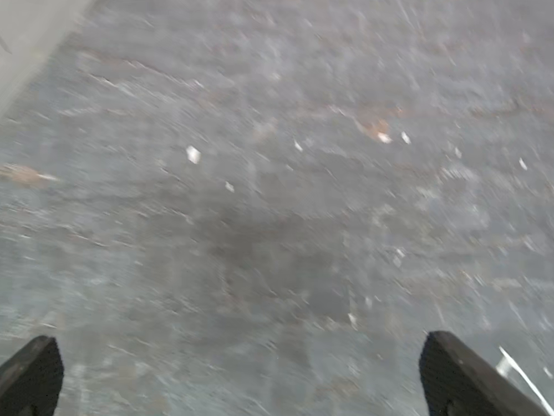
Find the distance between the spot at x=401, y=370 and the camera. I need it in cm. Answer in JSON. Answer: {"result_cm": 20.8}
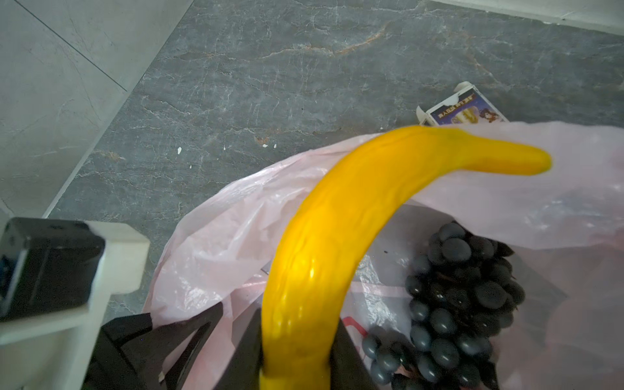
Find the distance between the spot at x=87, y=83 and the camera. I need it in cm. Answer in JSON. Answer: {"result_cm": 37.9}
